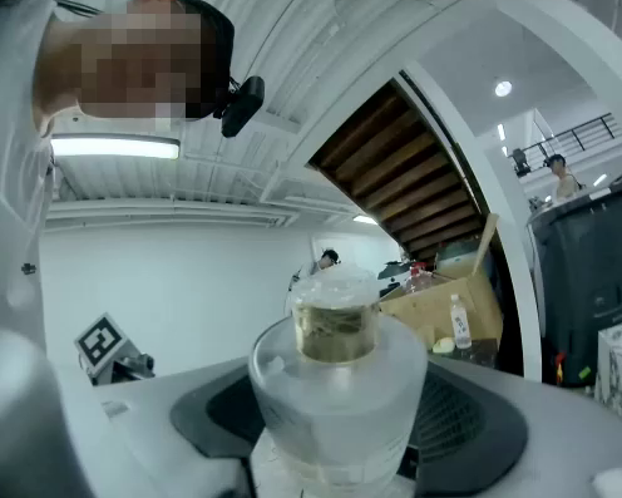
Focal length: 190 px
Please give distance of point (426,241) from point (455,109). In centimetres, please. About 213.7 cm.
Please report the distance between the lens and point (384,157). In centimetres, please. About 192.7 cm from the camera.
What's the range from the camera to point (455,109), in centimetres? It's 77.6 cm away.
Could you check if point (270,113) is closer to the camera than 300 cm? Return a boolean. true
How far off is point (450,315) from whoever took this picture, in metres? Depth: 0.659 m.
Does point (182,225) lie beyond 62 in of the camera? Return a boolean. true
